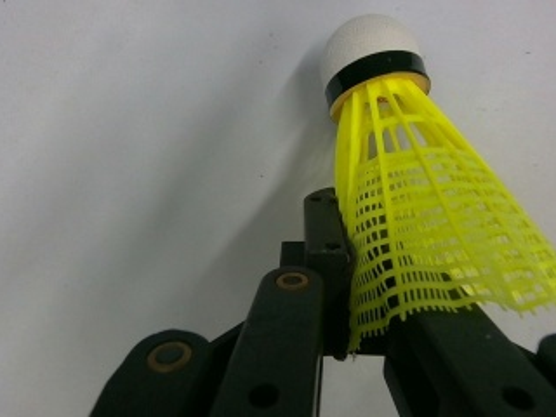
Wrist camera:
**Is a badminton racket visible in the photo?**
No, there is no badminton racket visible in the photo.

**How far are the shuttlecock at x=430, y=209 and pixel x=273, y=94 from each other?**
about 68 mm

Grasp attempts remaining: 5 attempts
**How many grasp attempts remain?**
5 attempts

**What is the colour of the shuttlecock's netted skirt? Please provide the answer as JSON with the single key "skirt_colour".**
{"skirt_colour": "yellow"}

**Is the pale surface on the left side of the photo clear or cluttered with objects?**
The pale surface on the left side is clear of objects.

